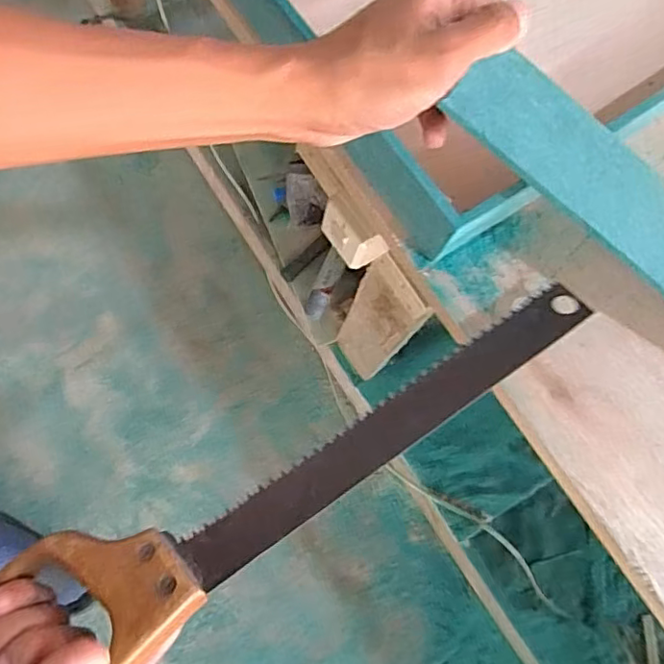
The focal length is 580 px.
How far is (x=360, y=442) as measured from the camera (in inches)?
12.61

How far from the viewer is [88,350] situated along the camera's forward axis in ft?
3.737

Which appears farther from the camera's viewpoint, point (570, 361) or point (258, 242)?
point (258, 242)

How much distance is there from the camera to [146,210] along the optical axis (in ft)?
3.965

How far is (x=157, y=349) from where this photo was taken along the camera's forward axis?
1154 mm

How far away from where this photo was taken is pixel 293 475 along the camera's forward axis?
316 mm

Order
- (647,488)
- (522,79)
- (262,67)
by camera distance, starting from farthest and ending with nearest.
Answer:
(647,488) → (522,79) → (262,67)

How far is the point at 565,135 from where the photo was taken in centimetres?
31.9

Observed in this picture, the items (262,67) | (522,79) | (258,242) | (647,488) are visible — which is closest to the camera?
(262,67)

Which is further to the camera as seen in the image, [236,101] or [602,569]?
[602,569]

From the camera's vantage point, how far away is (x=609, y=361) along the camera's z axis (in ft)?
1.232

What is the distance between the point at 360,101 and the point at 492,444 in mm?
761

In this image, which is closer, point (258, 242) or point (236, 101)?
point (236, 101)

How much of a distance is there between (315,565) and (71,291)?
73.0cm

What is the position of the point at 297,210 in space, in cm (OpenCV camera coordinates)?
(-6.5, -21.0, 101.5)

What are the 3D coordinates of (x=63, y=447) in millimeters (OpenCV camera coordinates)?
(-529, 226, 1093)

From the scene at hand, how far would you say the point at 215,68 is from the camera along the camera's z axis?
271 mm

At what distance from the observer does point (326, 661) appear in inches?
40.77

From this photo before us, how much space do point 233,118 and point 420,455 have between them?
2.440 feet

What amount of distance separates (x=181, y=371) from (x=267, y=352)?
0.586 feet

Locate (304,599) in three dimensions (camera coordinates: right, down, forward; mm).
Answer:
(-54, 481, 1043)

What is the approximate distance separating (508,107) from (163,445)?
969 mm

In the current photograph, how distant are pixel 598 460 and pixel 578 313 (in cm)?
9.0
